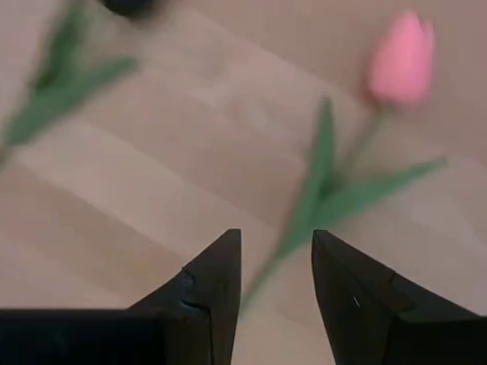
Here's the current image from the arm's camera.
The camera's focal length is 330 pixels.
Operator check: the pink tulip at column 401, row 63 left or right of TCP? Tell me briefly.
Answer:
Should be right.
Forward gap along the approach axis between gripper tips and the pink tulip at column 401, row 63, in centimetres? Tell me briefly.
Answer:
About 8.5 centimeters, forward only.
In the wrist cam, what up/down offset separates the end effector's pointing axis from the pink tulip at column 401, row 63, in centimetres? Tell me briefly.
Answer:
5.5 centimeters up.
